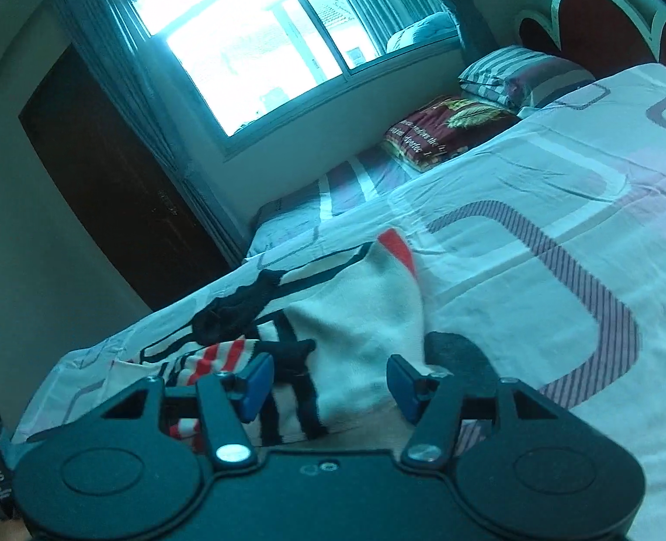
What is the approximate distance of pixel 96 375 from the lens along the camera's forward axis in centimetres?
52.9

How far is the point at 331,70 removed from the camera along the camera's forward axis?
66.12 inches

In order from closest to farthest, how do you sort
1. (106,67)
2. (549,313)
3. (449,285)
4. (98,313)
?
(549,313) < (449,285) < (106,67) < (98,313)

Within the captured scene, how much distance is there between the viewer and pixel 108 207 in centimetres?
183.3

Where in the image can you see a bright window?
(252, 47)

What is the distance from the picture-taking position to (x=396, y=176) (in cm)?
132.7

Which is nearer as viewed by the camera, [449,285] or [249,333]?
[449,285]

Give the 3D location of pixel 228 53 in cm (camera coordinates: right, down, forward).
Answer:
(-63.6, -134.9, 157.7)

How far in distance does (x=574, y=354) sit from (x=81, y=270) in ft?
8.308

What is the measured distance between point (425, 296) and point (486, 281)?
0.185ft

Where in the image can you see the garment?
(360, 320)

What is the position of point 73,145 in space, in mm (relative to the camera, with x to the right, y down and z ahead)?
(-1789, -894, 1559)

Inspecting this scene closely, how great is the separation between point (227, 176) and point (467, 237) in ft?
5.941

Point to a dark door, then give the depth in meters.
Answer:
(109,172), 1.711 meters

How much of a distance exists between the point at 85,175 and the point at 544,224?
2.482 metres

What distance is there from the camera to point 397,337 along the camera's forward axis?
22.6cm

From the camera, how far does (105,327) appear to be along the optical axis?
182.1 cm

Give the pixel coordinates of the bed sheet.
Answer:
[534,198]

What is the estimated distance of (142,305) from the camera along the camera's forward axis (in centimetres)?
221.7

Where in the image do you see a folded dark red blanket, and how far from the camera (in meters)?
(443, 129), 1.174 meters

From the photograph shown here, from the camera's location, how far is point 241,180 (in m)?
1.865

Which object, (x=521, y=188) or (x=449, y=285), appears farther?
(x=521, y=188)

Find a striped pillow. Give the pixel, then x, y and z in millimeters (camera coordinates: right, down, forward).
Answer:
(508,77), at (767, -864, 1076)
